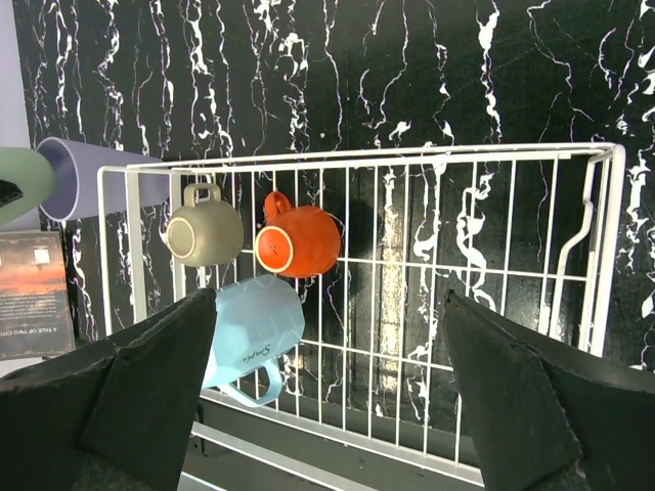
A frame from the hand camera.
**Question:** Imagine a barrier running down the right edge of the frame. Which would be nearer to it sideways, the lavender tumbler @ 76,161 or the light blue handled mug @ 260,321?
**Answer:** The light blue handled mug.

**Question:** Would the claim 'the lavender tumbler @ 76,161 sits to the left of the light blue handled mug @ 260,321 from the camera's view' be accurate?
**Answer:** Yes.

**Question:** Taking image rows numbered from the top, is the row of the lavender tumbler @ 76,161 minus the row of the light blue handled mug @ 260,321 positive or negative?
**Answer:** Negative.

